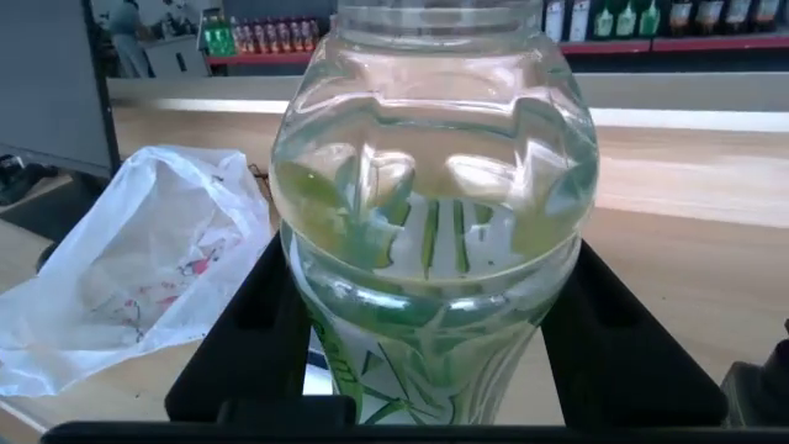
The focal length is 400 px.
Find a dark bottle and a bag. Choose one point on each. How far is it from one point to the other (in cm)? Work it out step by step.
Dark bottle: pixel (678, 24), depth ≈ 155.3 cm
Bag: pixel (130, 291), depth ≈ 49.1 cm
Gap across the image ≈ 167.3 cm
Depth gap = 155.3 - 49.1 = 106.2 cm
Distance = √(gap across the image² + depth gap²) = √(167.3² + 106.2²) = 198.2 cm
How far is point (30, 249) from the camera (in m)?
0.611
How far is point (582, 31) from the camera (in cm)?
176.2
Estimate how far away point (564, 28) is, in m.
1.806
